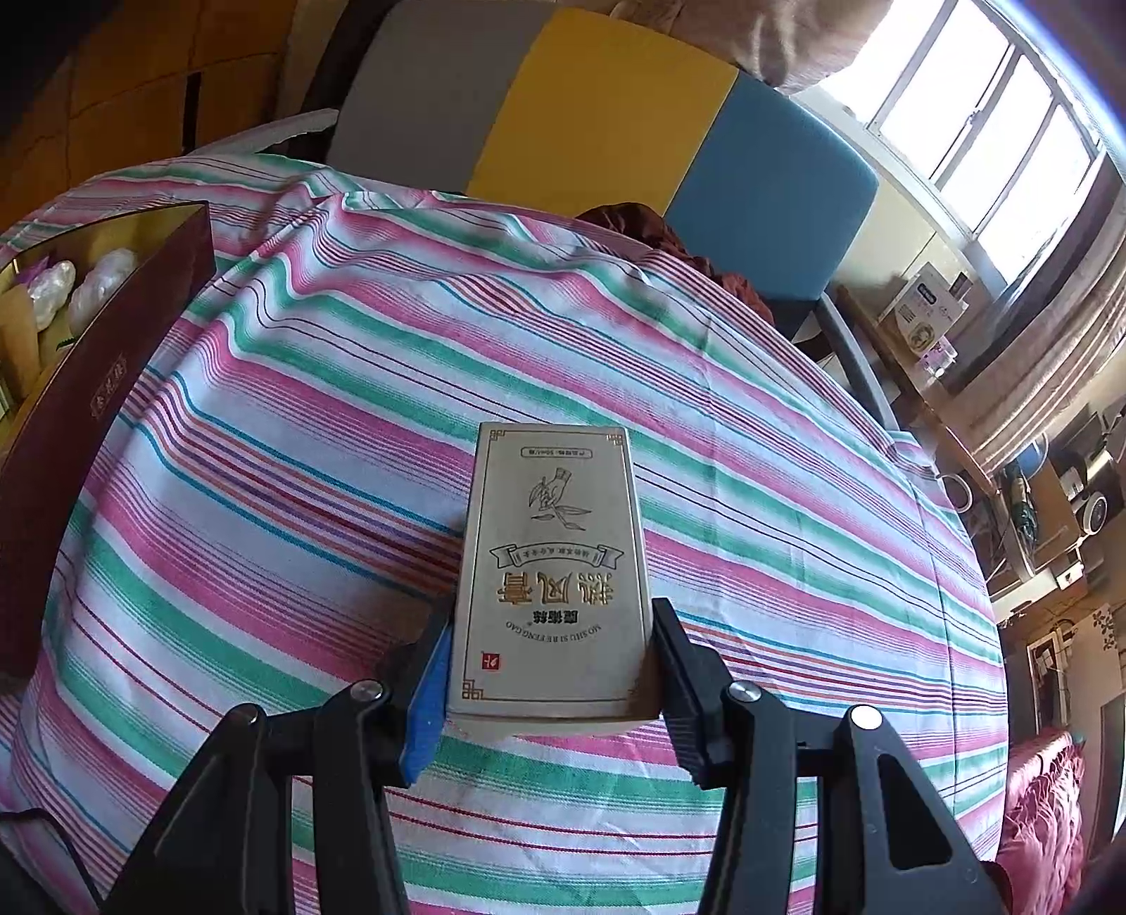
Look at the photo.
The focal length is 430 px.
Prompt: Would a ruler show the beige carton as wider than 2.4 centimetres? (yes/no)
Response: Yes

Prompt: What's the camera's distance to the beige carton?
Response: From the look of it, the beige carton is 11.6 centimetres from the camera.

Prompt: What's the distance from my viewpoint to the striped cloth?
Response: Looking through the camera, the striped cloth is about 26.9 centimetres away.

